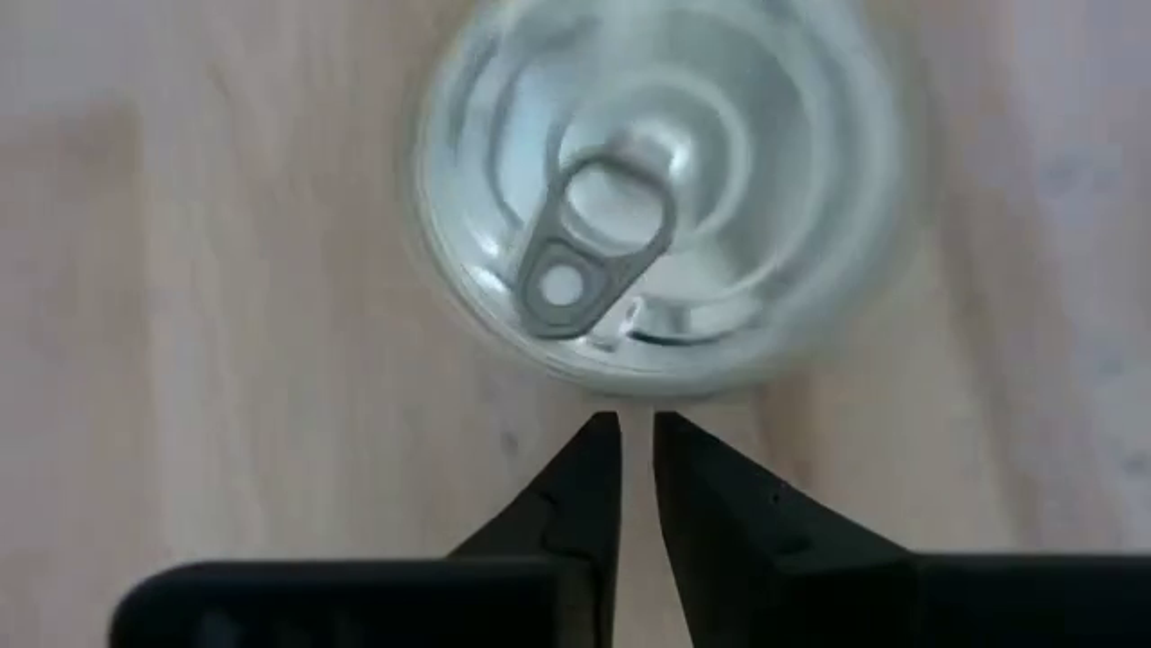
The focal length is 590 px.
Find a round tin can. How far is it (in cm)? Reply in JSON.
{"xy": [669, 159], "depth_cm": 11.9}
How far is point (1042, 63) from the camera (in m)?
0.126
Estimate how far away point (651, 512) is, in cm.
12.1
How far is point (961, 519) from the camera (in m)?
0.117
